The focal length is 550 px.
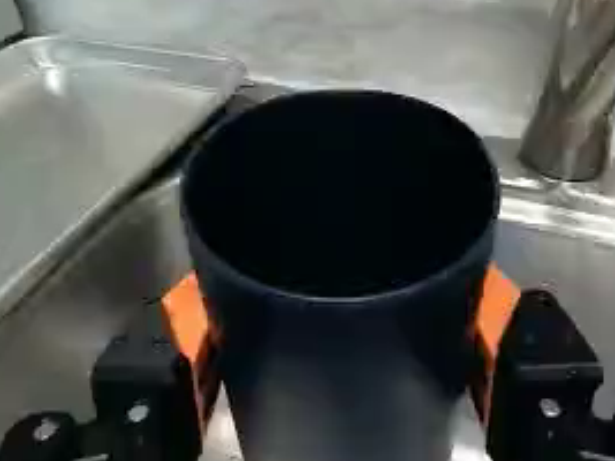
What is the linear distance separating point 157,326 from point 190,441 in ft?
0.10

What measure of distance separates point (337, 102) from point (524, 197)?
0.23 m

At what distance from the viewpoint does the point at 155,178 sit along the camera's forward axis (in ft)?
1.23

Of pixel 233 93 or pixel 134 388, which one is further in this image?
pixel 233 93

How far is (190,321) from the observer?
148 millimetres

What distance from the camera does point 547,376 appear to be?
126 millimetres

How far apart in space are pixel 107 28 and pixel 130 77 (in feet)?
0.21

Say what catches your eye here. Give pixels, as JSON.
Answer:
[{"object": "dark cup", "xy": [351, 406]}]

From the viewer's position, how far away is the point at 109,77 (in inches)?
19.51

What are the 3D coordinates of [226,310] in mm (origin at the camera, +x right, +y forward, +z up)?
(-16, 115, -16)

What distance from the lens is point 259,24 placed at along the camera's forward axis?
458 mm

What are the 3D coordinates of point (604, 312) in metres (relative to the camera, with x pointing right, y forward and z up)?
(0.188, 0.344, -0.052)

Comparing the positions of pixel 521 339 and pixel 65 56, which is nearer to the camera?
pixel 521 339

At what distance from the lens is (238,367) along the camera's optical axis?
12.2 cm

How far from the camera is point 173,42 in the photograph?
498 millimetres

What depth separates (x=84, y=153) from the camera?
1.342 ft

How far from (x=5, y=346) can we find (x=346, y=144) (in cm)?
22.8
